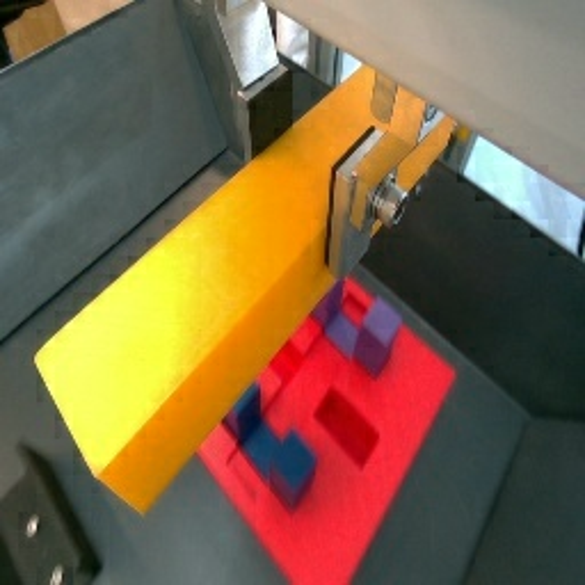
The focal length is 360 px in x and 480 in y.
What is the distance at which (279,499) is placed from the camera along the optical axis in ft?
1.08

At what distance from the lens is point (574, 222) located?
425 mm

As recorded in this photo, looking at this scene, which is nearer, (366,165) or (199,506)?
(366,165)

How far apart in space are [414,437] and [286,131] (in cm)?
28.4

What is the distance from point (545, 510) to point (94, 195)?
0.61 m

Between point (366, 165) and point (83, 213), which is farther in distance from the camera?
point (83, 213)

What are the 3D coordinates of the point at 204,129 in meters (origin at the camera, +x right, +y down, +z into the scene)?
(-0.137, -0.205, 0.596)

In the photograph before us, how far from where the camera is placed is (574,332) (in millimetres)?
343

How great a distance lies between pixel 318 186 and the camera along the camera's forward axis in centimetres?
14.5

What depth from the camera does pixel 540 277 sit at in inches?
13.63

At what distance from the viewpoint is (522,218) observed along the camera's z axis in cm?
34.1

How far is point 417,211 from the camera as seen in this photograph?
41.8 centimetres

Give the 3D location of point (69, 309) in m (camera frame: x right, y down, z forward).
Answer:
(-0.294, 0.018, 0.481)

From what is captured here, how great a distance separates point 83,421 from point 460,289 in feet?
1.35

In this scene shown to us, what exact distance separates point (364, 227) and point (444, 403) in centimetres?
36.3

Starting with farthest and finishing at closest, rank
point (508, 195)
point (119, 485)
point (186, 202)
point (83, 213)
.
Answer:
point (186, 202)
point (83, 213)
point (508, 195)
point (119, 485)

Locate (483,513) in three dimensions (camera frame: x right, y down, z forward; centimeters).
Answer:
(21.0, 17.7, 37.6)

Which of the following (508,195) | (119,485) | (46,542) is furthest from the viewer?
(508,195)

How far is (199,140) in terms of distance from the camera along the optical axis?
1.945 ft

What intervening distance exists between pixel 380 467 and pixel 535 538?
0.493 ft

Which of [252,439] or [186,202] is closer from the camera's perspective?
[252,439]

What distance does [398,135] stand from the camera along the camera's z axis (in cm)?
12.2

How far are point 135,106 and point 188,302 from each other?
1.678ft
